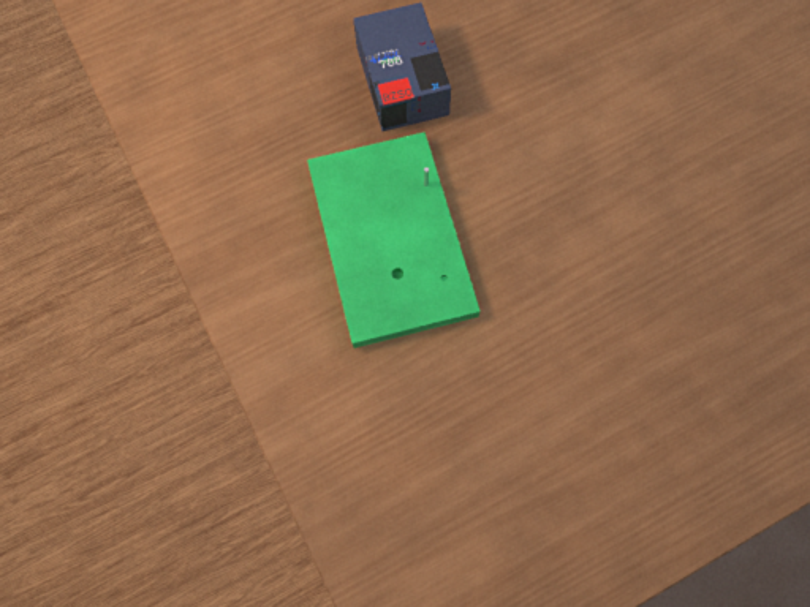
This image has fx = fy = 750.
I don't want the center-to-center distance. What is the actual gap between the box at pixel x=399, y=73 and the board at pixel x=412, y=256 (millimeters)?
21

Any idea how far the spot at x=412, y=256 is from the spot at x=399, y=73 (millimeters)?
189

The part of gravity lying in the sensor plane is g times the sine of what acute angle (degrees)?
19

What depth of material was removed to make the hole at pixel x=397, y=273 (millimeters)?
8

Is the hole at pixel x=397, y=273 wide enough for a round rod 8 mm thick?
yes

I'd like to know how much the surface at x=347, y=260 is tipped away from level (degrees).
0

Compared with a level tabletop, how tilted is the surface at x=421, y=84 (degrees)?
0

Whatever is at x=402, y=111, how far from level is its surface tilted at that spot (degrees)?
90

